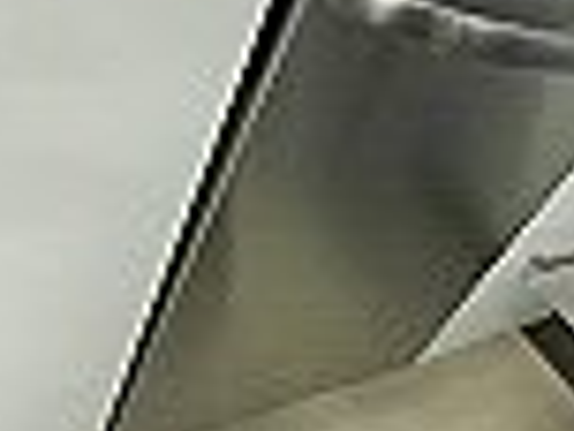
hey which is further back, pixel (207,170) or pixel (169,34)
pixel (207,170)
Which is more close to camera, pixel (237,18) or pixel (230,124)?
pixel (237,18)
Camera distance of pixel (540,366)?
153.1 cm
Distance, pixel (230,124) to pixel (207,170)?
5.3 cm
